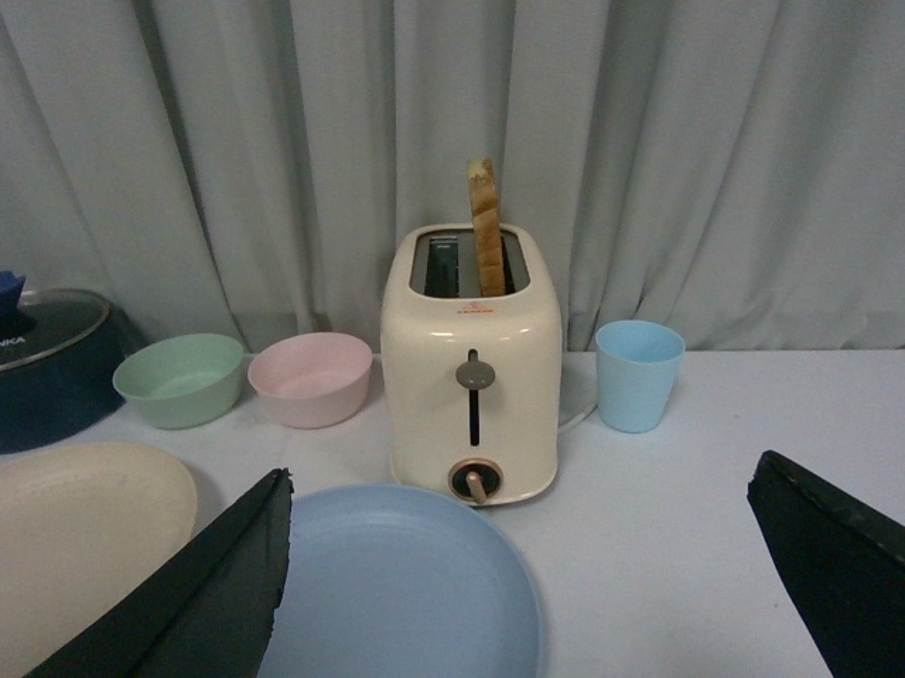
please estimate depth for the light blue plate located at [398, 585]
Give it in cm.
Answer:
37.7 centimetres
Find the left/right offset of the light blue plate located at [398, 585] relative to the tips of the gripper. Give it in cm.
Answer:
left 4.6 centimetres
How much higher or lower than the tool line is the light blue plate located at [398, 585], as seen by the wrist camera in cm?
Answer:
down 25.9 centimetres
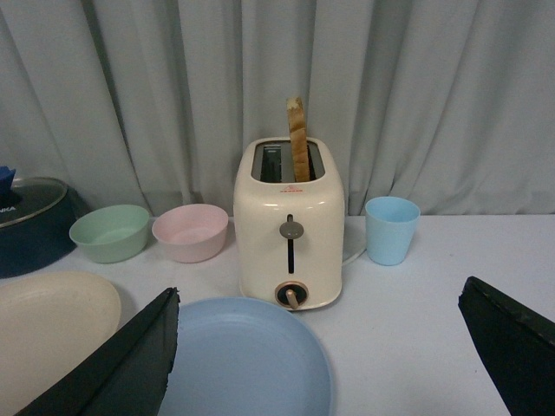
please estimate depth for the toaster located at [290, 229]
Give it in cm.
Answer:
35.3 centimetres
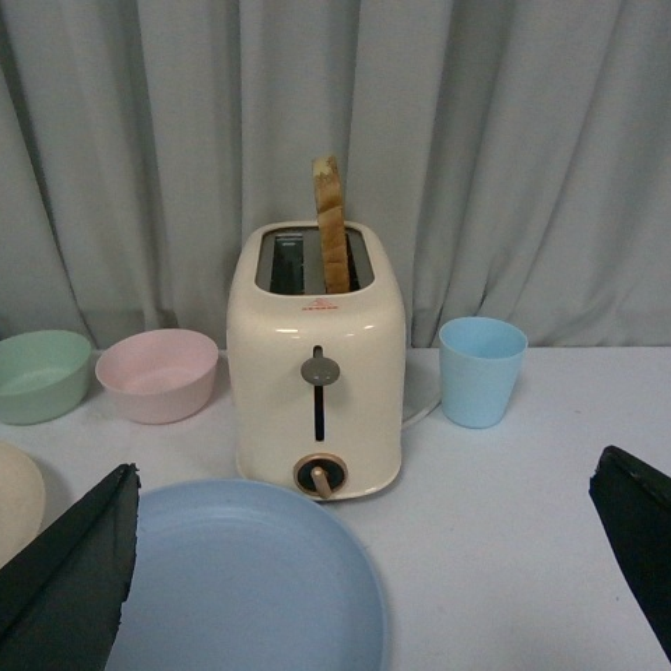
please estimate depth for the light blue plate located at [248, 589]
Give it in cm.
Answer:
37.1 centimetres
